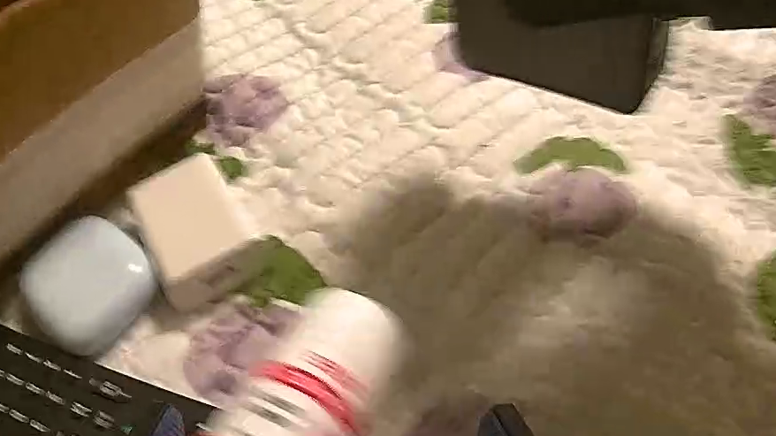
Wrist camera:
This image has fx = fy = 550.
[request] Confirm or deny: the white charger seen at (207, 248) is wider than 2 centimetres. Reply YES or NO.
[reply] YES
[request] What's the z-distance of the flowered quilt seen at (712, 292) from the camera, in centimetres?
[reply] 16.6 centimetres
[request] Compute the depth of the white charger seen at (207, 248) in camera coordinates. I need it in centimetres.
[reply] 19.2 centimetres
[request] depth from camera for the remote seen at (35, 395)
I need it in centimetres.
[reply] 16.4 centimetres
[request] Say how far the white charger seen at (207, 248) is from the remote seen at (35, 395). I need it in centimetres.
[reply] 8.1 centimetres
